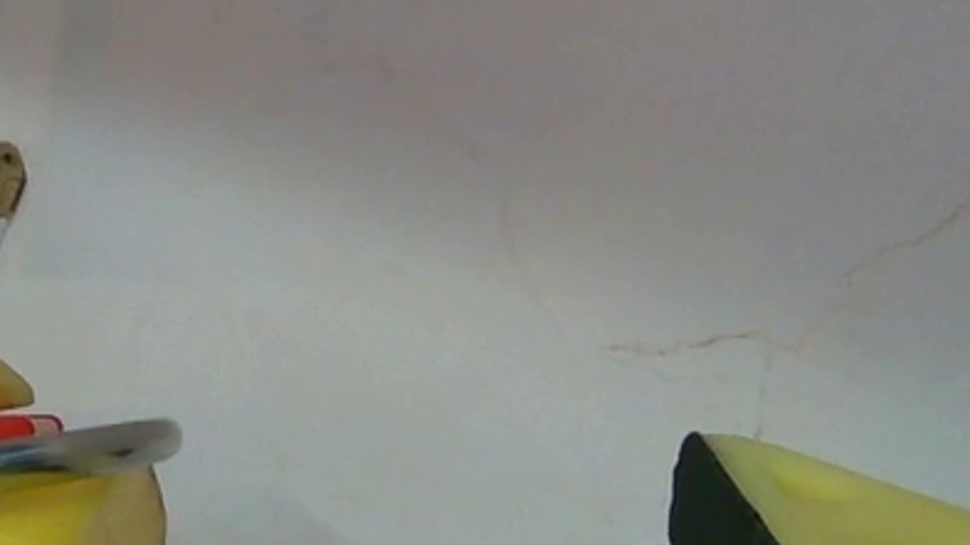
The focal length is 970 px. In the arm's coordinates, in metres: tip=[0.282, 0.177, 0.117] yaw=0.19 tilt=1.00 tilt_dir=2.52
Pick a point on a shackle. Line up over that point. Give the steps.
Shackle: at (3, 457)
Spot straight below the gripper: (886, 416)
Offset right in the image ≈ -0.010 m
Offset up in the image ≈ 0.005 m, ignoring height (the point only appears below the landing spot because of the viewpoint)
Image right, in the arm's axes = (cos(yaw), sin(yaw)) = (cos(0.19), sin(0.19)) = (0.982, 0.189)
Image up, in the arm's axes = (-sin(yaw), cos(yaw)) = (-0.189, 0.982)
Move = offset right × image right + offset up × image up = -0.010 × (0.982, 0.189) + 0.005 × (-0.189, 0.982) = (-0.011, 0.003) m
Target = tip + move = (0.282, 0.177) + (-0.011, 0.003) = (0.271, 0.180) m
Length of the move = √((-0.011)² + 0.003²) = 0.011 m
Lined up to begin with (within 0.02 m)? 0.011 < 0.02, so yes
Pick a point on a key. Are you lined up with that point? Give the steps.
Key: at (3, 193)
Spot straight below the gripper: (886, 416)
Offset right in the image ≈ -0.424 m
Offset up in the image ≈ 0.079 m
Image right, in the arm's axes = (cos(yaw), sin(yaw)) = (cos(0.19), sin(0.19)) = (0.982, 0.189)
Image up, in the arm's axes = (-sin(yaw), cos(yaw)) = (-0.189, 0.982)
Move = offset right × image right + offset up × image up = -0.424 × (0.982, 0.189) + 0.079 × (-0.189, 0.982) = (-0.431, -0.003) m
Target = tip + move = (0.282, 0.177) + (-0.431, -0.003) = (-0.149, 0.174) m
Length of the move = √((-0.431)² + (-0.003)²) = 0.431 m
Lined up (within 0.02 m)? 0.431 ≥ 0.02, so no
